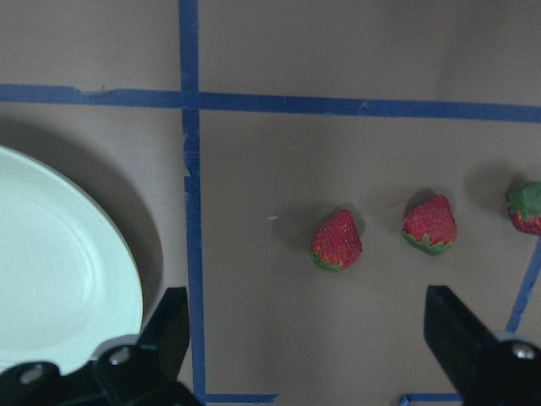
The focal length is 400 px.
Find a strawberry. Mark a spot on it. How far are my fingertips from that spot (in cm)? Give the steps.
Where the fingertips would meet: pixel (305, 297), depth ≈ 15.9 cm
Strawberry: pixel (336, 245), depth ≈ 23.5 cm
Forward = object depth − fingertip depth = 23.5 − 15.9 = 7.6 cm
Right of the fingertips ≈ 2.4 cm
Down from the fingertips ≈ -1.3 cm
Straight-line distance = √(forward² + right² + down²) = √(7.6² + 2.4² + (-1.3)²) = 8.1 cm
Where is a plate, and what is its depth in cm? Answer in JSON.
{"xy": [70, 285], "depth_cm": 25.9}
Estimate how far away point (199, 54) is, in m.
0.212
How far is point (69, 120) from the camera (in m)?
0.223
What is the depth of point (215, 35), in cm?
20.9
